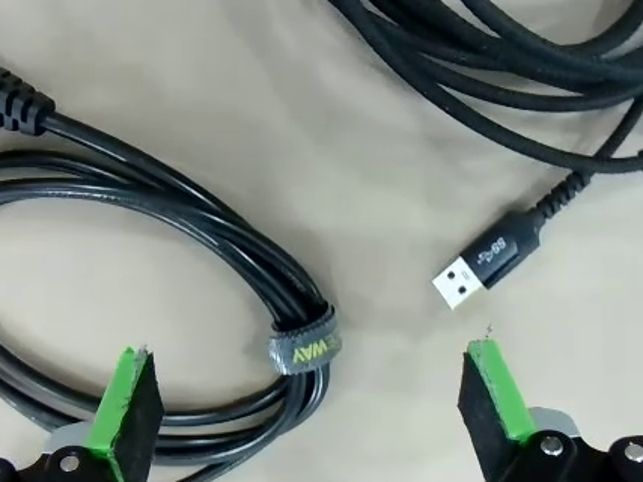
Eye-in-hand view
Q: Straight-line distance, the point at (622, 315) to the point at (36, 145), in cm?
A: 20.6 cm
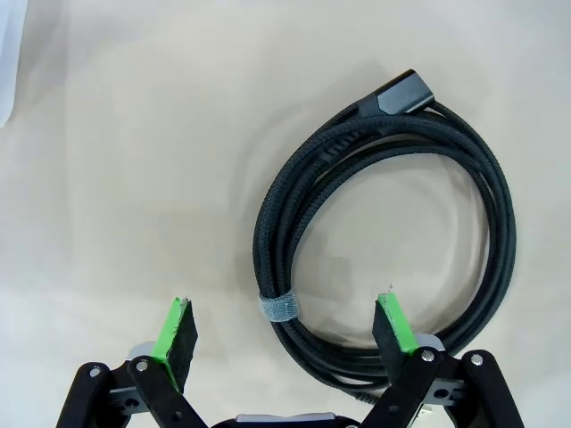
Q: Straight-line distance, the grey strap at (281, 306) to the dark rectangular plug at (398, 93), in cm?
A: 10.9 cm
